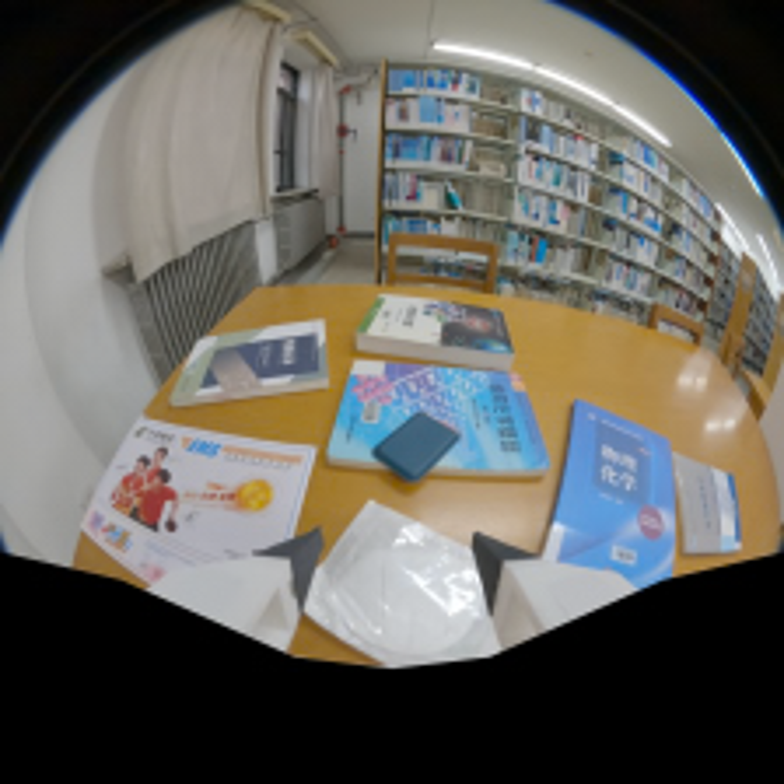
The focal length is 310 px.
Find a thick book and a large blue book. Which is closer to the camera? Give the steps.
Thick book: pixel (414, 327), depth ≈ 51.5 cm
Large blue book: pixel (617, 498), depth ≈ 27.9 cm
Depths: 27.9 < 51.5
Closer to the camera: large blue book
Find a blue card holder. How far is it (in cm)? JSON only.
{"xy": [421, 442], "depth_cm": 33.9}
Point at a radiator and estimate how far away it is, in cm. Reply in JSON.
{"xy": [299, 225], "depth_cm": 281.2}
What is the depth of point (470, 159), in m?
1.637
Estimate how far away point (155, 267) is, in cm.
93.1
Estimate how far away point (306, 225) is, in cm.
303.3
